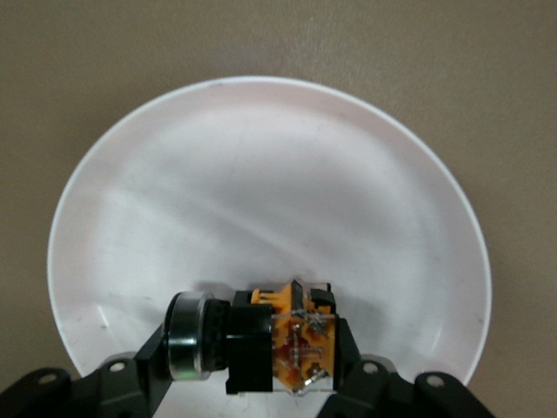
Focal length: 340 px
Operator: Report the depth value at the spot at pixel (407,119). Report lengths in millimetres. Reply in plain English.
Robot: The camera sees the spot at pixel (407,119) at a depth of 135 mm.
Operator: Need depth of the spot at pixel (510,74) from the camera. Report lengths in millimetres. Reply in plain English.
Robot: The distance from the camera to the spot at pixel (510,74) is 127 mm.
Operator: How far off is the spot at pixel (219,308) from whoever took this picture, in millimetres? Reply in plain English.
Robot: Relative to the camera, the spot at pixel (219,308) sits at a depth of 131 mm.
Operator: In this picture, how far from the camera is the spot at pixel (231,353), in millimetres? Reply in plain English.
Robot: In camera coordinates, the spot at pixel (231,353) has a depth of 121 mm.
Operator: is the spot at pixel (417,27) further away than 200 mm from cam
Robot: no
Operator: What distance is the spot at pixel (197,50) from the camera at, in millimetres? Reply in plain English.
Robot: The distance between the camera and the spot at pixel (197,50) comes out to 136 mm.
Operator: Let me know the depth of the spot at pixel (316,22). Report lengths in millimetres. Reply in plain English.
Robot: From the viewpoint of this photo, the spot at pixel (316,22) is 129 mm away.
